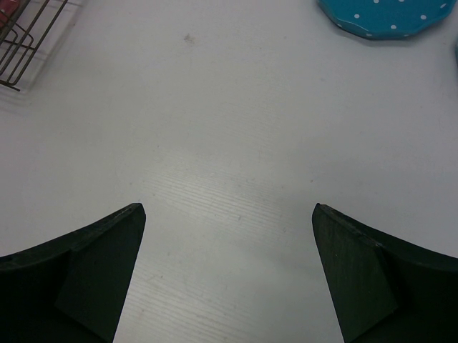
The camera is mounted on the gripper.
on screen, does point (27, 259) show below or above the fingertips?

below

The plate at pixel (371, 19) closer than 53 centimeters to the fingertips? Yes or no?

yes

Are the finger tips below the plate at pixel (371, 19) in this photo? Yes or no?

yes

